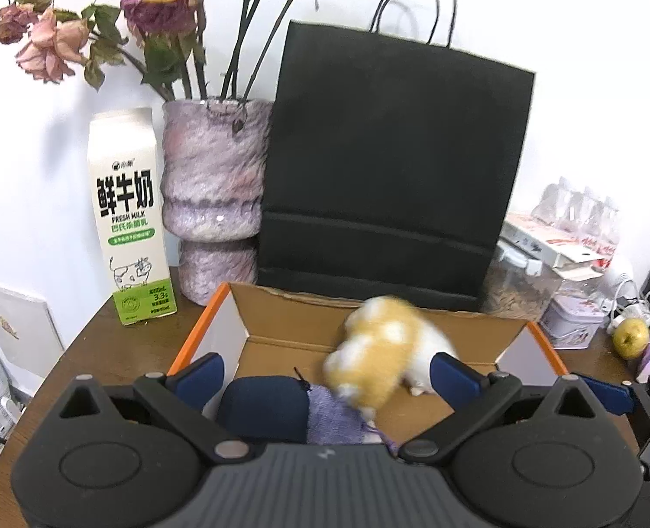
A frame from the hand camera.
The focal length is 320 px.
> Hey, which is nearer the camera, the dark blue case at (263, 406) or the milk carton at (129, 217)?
the dark blue case
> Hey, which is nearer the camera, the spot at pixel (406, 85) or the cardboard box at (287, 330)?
the spot at pixel (406, 85)
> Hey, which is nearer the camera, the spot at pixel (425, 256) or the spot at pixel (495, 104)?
the spot at pixel (495, 104)
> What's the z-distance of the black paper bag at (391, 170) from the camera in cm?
30.2 cm
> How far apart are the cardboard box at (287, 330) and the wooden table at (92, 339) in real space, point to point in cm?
23.0 cm
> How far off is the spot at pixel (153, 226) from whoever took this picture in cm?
29.8 cm
